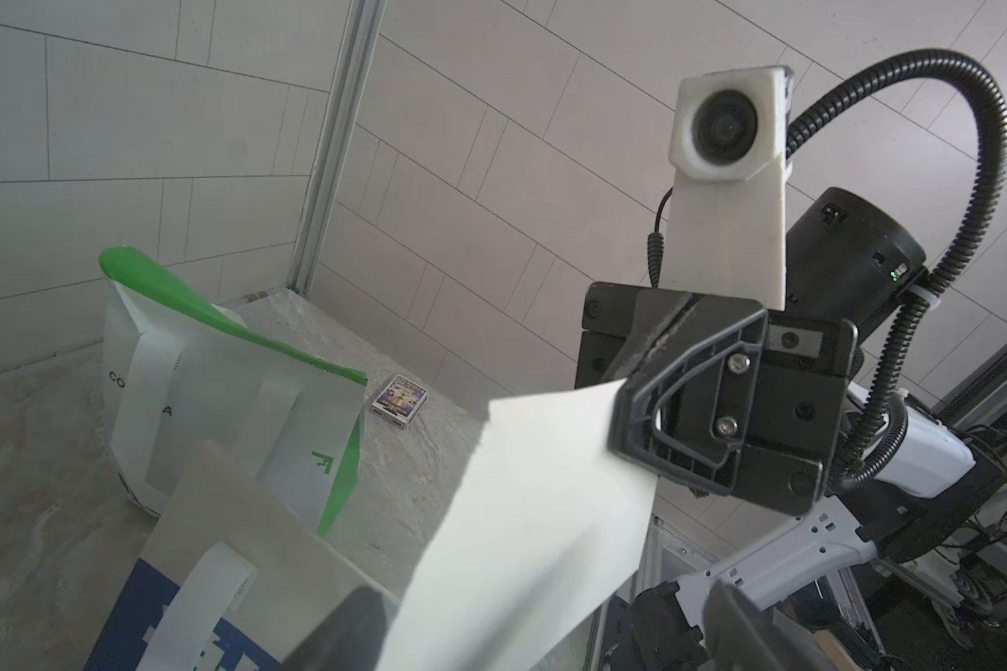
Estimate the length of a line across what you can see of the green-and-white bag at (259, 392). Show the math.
True span ≈ 20.5 cm
Edge pixels: (103, 378), (363, 402)
Apparent span = √((363 − 103)² + (402 − 378)²) = 261 px
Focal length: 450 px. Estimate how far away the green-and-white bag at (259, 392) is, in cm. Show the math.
Depth = focal length × true span / apparent span = 450 × 20.5 / 261 = 35.3 cm
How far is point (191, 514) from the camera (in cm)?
24.7
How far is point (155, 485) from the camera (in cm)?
35.4
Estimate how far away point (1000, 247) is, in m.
0.567
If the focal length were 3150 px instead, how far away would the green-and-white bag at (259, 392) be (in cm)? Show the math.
Depth = focal length × true span / apparent span = 3150 × 20.5 / 261 = 247.4 cm
